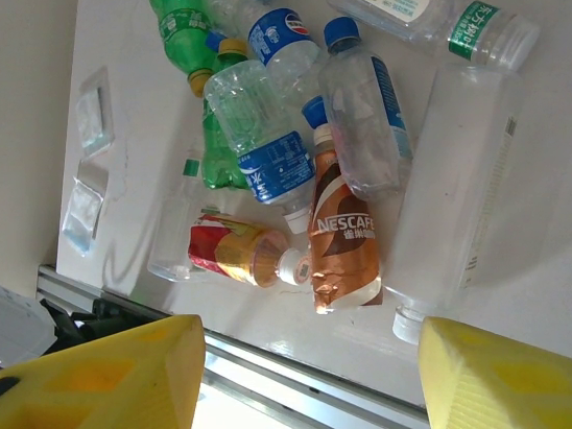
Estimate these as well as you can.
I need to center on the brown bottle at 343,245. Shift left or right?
Right.
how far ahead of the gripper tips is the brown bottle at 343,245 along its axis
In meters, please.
0.202 m.
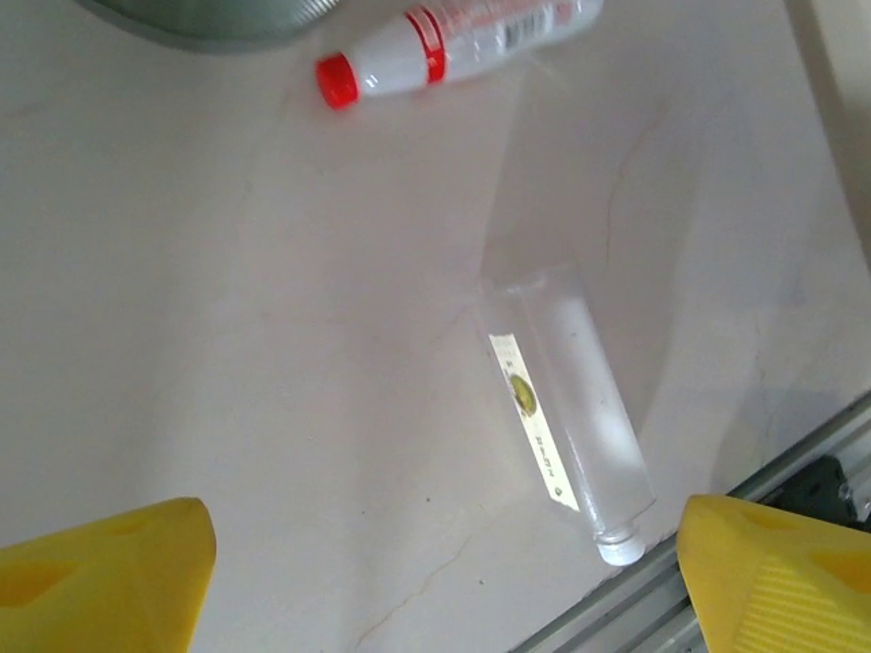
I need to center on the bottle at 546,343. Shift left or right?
Right.
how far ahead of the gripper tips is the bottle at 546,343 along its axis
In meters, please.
0.232 m.
